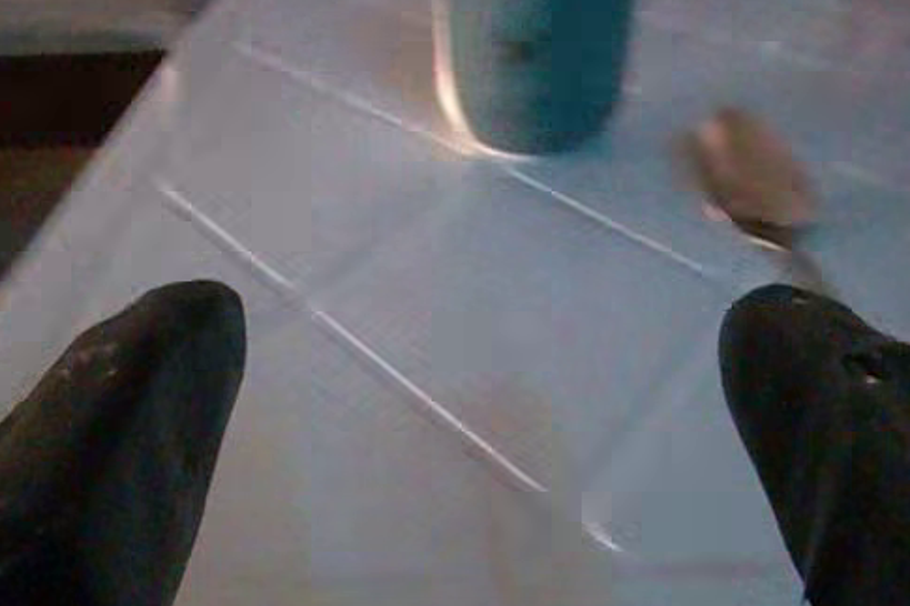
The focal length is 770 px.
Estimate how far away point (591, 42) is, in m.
0.280
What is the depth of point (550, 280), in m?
0.265
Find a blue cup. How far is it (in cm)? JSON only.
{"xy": [558, 83], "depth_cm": 28.6}
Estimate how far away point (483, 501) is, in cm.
19.1
